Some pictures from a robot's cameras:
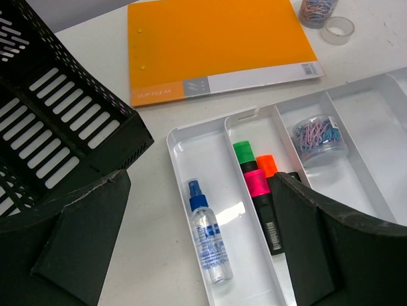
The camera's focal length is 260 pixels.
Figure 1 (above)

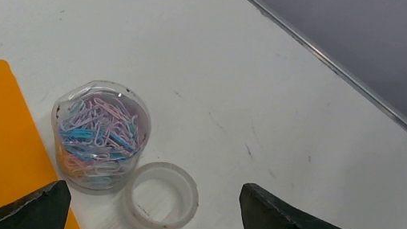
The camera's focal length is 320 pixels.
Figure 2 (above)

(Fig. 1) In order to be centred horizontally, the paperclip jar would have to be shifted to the left.
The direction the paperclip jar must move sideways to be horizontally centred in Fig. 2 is right.
